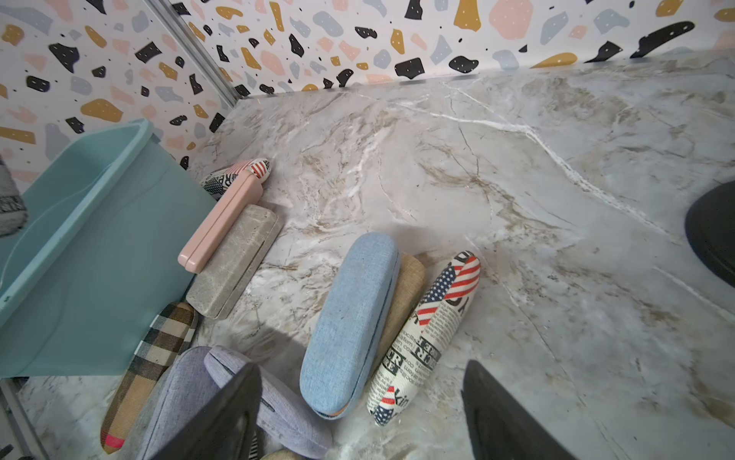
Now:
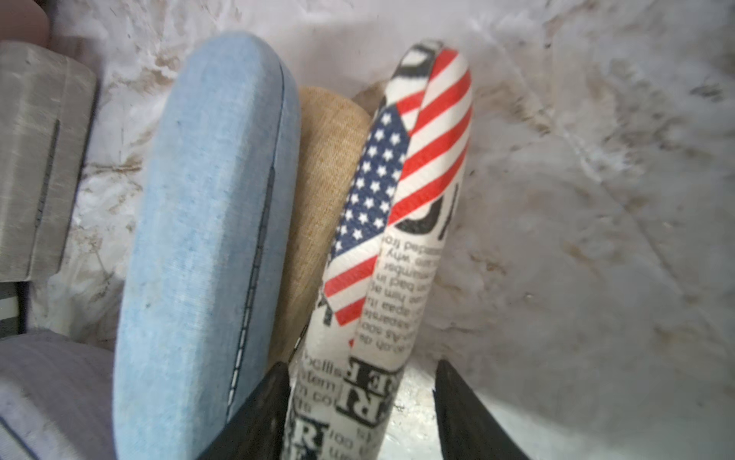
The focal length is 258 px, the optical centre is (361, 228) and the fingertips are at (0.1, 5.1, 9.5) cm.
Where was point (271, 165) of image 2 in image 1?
[391, 278]
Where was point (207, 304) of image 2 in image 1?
[369, 318]
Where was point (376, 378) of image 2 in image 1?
[427, 347]
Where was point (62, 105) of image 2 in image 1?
[269, 234]
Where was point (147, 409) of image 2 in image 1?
[337, 356]
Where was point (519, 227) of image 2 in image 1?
[487, 321]
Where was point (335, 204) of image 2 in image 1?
[408, 297]
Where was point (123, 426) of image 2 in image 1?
[320, 364]
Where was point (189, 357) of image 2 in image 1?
[360, 335]
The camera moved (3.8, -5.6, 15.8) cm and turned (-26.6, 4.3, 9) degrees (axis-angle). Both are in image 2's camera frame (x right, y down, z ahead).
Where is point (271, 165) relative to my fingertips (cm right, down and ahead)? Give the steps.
Same point in image 1: (391, 278)
Lens distortion: small
Without the rotation = (391, 278) rotated by (26.6, -4.3, -9) degrees = (370, 152)
Shift in x = 370 − 271 = 99 px
Pixels from centre = 370 − 361 = 9 px
Depth = (focal length × move right − pixels from centre × move ahead) / shift = (258 × 3.8 − 9 × 15.8) / 99 = (980.4 − 142.2) / 99 = 838.2 / 99 = 8.5 cm
Right of the camera ≈ -3.0 cm
Down from the camera ≈ -1.9 cm
Offset = (right, down, depth) − fingertips = (-3.0, -1.9, 8.5) − (0.1, 5.1, 9.5) = (-3.1, -7.0, -1.0) cm
If I closed now, would that point be between the fingertips? no
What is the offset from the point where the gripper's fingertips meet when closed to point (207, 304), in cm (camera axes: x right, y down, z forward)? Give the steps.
Same point in image 1: (369, 318)
Lens distortion: small
Without the rotation = (369, 318) rotated by (26.6, -4.3, -9) degrees = (353, 194)
Shift in x = 353 − 207 = 146 px
Pixels from centre = 353 − 361 = -8 px
Depth = (focal length × move right − pixels from centre × move ahead) / shift = (258 × 3.8 − (-8) × 15.8) / 146 = (980.4 − (-126.4)) / 146 = 1106.8 / 146 = 7.6 cm
Right of the camera = (x − centre x) × depth / focal length = (207 − 361) × 7.6 / 258 = -4.5 cm
Down from the camera = (y − centre y) × depth / focal length = (304 − 228) × 7.6 / 258 = 2.2 cm
Offset = (right, down, depth) − fingertips = (-4.5, 2.2, 7.6) − (0.1, 5.1, 9.5) = (-4.6, -2.9, -1.9) cm
If I closed now, would that point be between the fingertips? no
